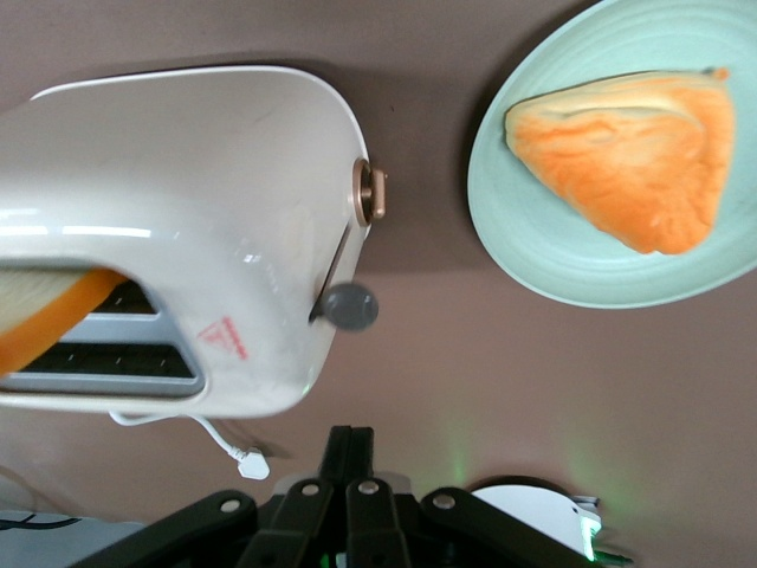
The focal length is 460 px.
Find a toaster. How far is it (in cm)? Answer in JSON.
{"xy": [221, 186], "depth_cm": 16.5}
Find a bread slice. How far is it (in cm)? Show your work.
Pixel: (634, 148)
Opposite edges: (528, 167), (730, 160)
Size in the image = sqrt((730 - 528)**2 + (167 - 160)**2) = 202 px
Actual size ~ 10.6 cm
Depth = focal length * actual size / size in the image = 460 * 10.6 / 202 = 24.1 cm
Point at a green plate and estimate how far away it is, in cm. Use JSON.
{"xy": [542, 243], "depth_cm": 31.5}
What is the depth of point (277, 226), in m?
0.17
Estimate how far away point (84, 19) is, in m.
0.27
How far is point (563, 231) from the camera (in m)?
0.31
